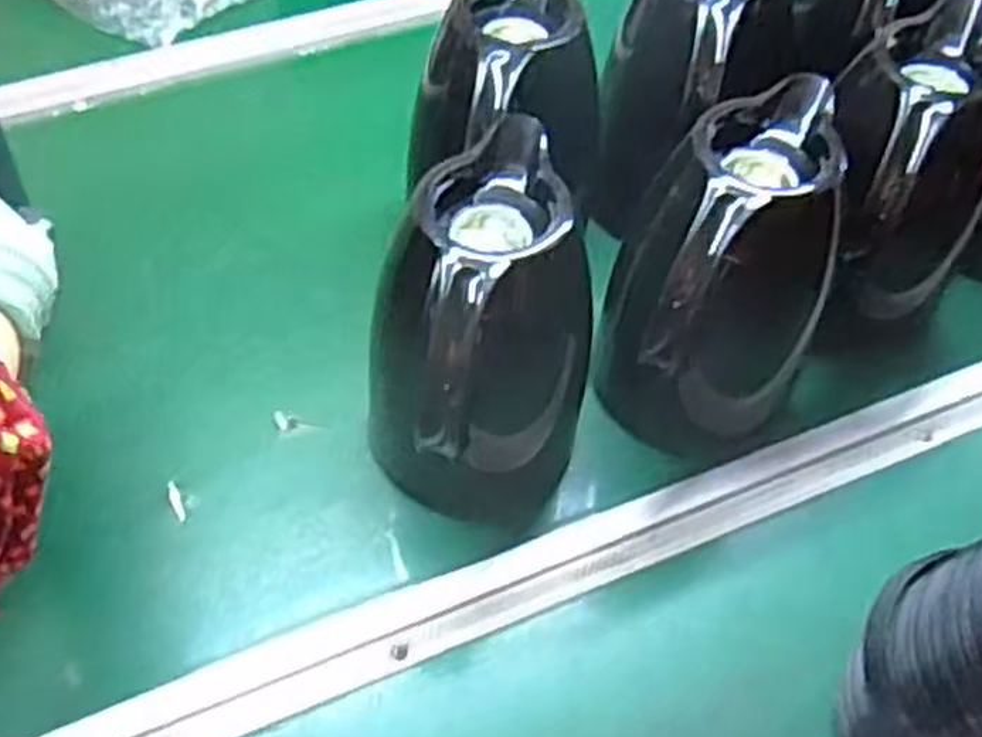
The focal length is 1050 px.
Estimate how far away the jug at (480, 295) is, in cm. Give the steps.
Opposite edges: (512, 114), (461, 522)
Physical size ≈ 22.7 cm
Apparent size = √((512 − 461)² + (522 − 114)²) = 411 px
Distance = focal length × physical size / apparent size = 1050 × 22.7 / 411 = 58.0 cm
